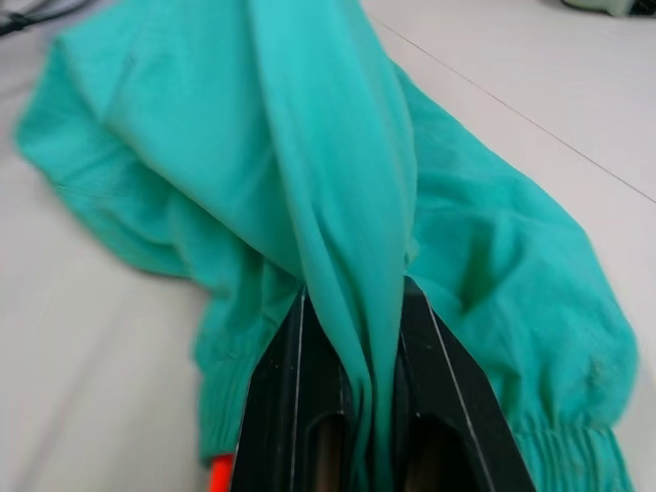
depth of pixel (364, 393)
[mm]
61 mm
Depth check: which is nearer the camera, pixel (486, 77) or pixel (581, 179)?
pixel (581, 179)
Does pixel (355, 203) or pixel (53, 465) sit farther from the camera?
pixel (53, 465)
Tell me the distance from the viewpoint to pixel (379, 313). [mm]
65 mm
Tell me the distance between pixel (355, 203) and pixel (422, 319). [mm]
23 mm
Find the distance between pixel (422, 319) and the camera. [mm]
68 mm
